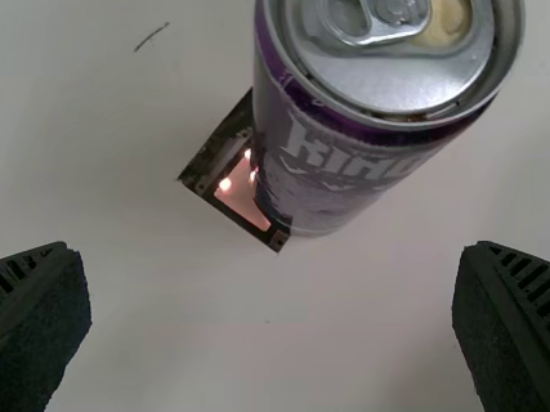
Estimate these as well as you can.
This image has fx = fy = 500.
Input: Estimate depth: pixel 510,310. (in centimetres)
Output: It's about 8.9cm away.
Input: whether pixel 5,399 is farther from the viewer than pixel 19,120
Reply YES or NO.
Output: NO
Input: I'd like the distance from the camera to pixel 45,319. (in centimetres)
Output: About 10.0cm from the camera.
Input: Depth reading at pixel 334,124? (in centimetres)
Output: Depth: 10.3cm.
